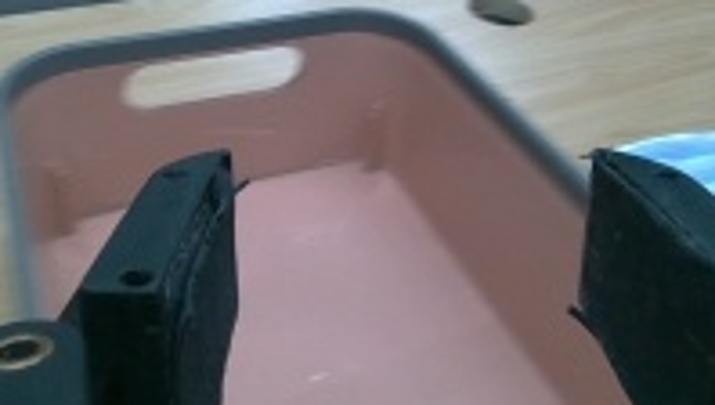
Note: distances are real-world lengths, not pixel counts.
> How far do you reckon the spot at pixel (124, 287) is from the spot at pixel (193, 81)?
41.3 cm
> Does the spot at pixel (124, 287) lie beyond 4 cm of the camera?
yep
> Can you tell if the spot at pixel (110, 305) is closer to the camera than the spot at pixel (662, 95)?
yep
> Along the camera's depth axis, how much farther is the spot at pixel (193, 81) than the spot at pixel (485, 323)?
12.5 cm
> Camera distance of the spot at pixel (84, 182)?
35.3 cm
